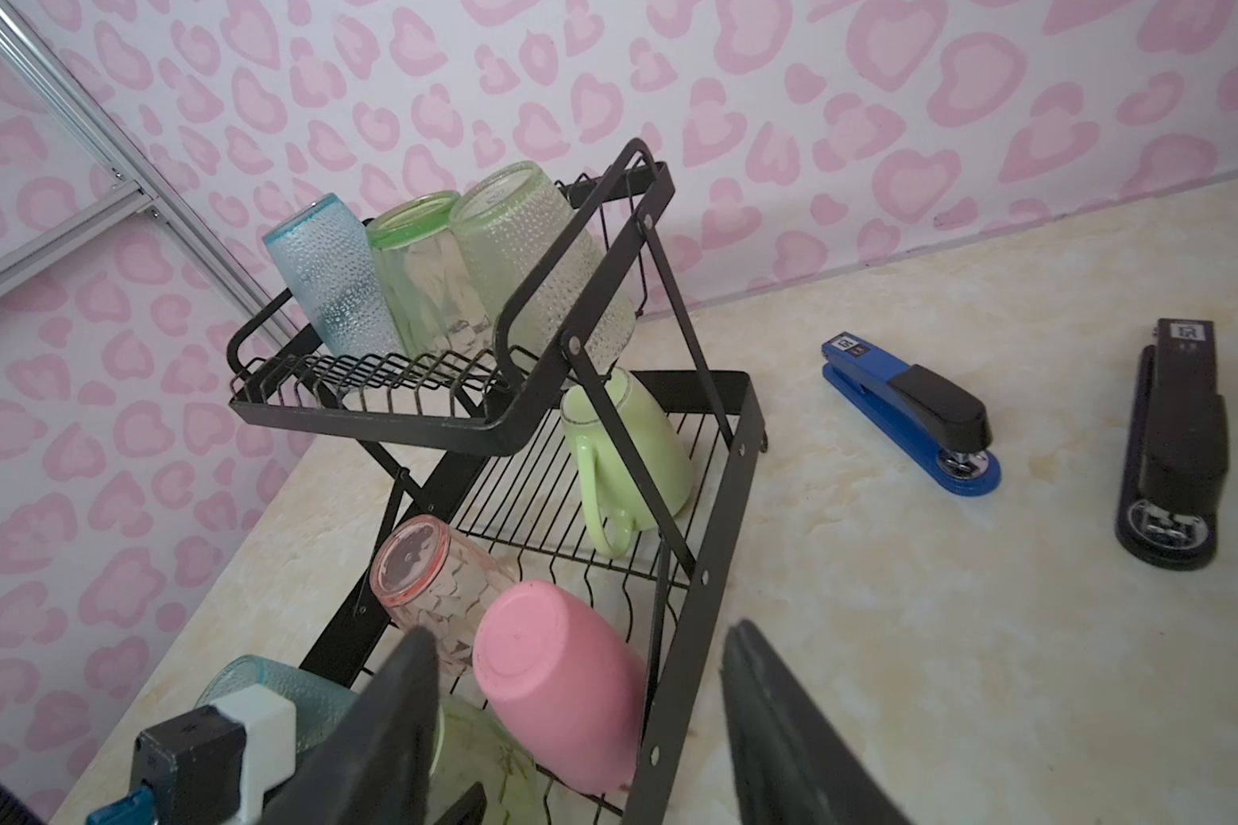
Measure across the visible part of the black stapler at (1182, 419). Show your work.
True span ≈ 14.8 cm
Endpoints: (1161, 567), (1197, 320)
Span in pixels = √((1197 − 1161)² + (567 − 320)²) = 250 px
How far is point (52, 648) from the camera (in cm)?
61.0
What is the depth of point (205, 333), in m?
0.81
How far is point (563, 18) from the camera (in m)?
0.51
